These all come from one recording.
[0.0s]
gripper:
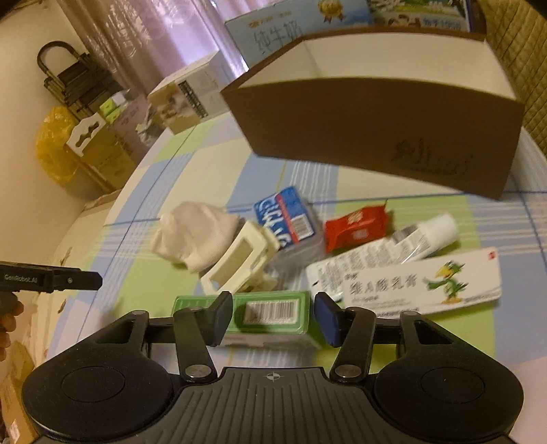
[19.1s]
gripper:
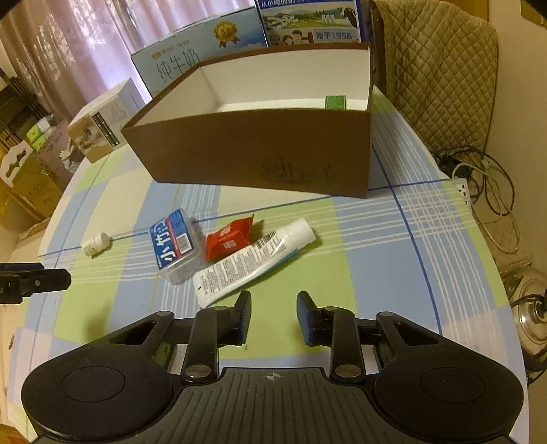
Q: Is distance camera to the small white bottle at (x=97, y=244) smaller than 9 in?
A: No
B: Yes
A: A
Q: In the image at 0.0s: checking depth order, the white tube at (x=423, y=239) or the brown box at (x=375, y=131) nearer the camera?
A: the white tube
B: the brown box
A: A
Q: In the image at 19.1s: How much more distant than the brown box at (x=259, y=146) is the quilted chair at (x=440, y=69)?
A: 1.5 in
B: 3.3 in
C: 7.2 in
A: C
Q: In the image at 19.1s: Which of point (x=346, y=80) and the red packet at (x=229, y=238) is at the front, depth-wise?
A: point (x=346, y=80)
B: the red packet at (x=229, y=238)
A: B
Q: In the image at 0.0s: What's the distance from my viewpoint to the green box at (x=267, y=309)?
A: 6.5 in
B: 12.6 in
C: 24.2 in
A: A
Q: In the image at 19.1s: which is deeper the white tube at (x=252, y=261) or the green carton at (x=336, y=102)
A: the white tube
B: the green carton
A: B
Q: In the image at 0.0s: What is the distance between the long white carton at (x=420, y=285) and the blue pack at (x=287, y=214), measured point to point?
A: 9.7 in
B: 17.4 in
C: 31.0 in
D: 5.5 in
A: D
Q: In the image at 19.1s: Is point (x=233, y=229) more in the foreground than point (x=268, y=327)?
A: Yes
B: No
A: B
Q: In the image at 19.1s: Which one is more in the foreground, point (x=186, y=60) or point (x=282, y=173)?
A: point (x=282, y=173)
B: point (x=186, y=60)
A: A
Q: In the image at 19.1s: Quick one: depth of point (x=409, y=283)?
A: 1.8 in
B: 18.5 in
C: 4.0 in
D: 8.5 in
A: D
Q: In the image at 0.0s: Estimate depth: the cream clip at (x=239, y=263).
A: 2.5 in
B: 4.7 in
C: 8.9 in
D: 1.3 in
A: C
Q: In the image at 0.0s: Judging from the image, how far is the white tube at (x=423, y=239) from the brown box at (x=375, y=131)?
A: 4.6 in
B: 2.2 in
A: A
